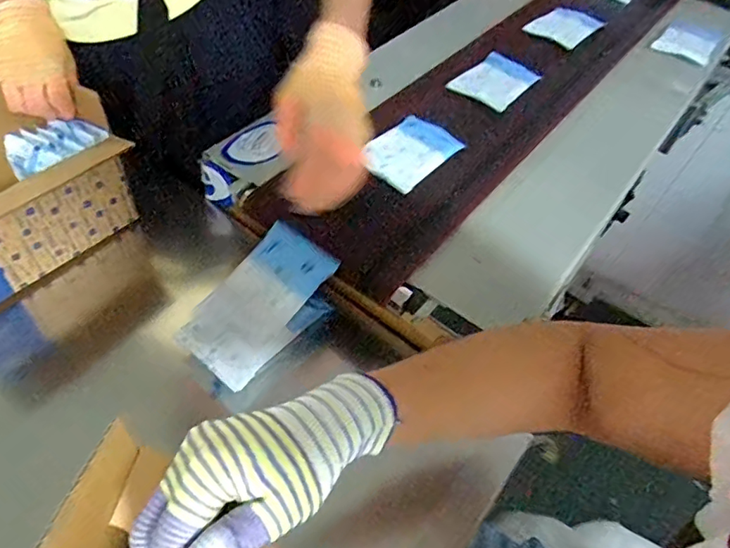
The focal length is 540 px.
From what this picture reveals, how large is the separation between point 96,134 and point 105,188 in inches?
2.36

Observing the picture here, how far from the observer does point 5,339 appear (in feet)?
2.028

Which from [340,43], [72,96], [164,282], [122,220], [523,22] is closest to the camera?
[340,43]

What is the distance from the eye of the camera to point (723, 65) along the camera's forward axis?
121.4cm

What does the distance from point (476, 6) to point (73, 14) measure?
76.4 centimetres

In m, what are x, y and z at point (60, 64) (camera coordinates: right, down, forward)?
(-0.317, -0.219, 0.540)

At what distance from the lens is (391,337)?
611 mm

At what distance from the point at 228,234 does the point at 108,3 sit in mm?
297

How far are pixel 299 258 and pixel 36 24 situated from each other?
364 mm

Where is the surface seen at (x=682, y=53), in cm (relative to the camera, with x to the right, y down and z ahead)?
(53.1, -37.1, 94.5)

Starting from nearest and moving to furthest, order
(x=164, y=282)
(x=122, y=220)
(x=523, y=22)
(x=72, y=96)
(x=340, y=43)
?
(x=340, y=43) < (x=72, y=96) < (x=122, y=220) < (x=164, y=282) < (x=523, y=22)

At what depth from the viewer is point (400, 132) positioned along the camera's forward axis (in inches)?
26.73

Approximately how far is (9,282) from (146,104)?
0.274 m

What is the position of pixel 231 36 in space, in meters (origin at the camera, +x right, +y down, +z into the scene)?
(-0.153, -0.272, 0.608)

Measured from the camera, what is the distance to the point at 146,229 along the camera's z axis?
76.9 cm

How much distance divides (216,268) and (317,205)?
303mm

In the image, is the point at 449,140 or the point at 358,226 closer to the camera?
the point at 358,226

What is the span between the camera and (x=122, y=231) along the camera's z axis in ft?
2.136

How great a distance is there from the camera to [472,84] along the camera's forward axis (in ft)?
2.544

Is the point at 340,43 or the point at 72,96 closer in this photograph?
the point at 340,43

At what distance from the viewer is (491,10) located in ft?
3.369

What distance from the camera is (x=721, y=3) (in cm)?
108.3

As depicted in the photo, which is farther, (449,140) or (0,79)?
(449,140)
